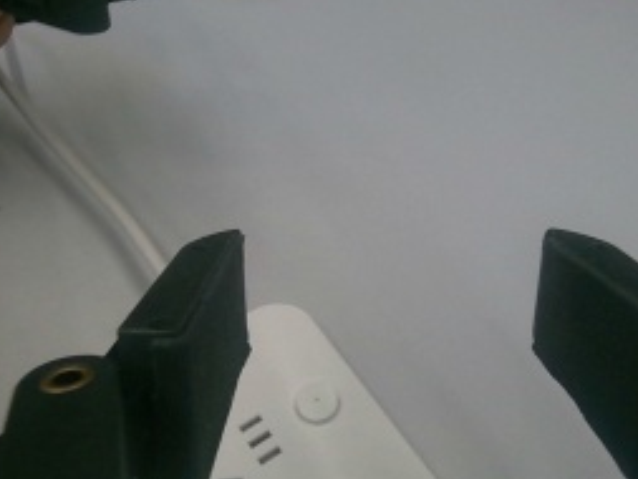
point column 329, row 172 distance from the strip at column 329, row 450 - 166 mm
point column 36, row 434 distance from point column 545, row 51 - 406 mm
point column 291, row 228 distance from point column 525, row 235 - 118 mm
